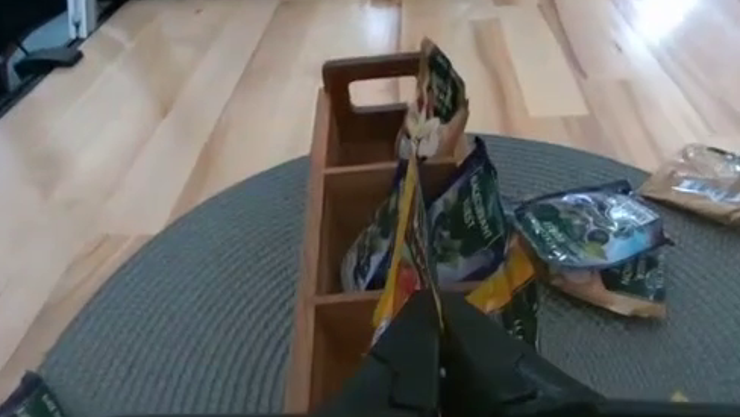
dist the surface at (552, 196) to the surface at (575, 44) in mm? 218
dist the surface at (79, 320) to the surface at (625, 3) in mm? 520
dist the surface at (542, 187) to the surface at (580, 234) in mm? 55
Need depth of the surface at (552, 196) from the camera. [mm] 265
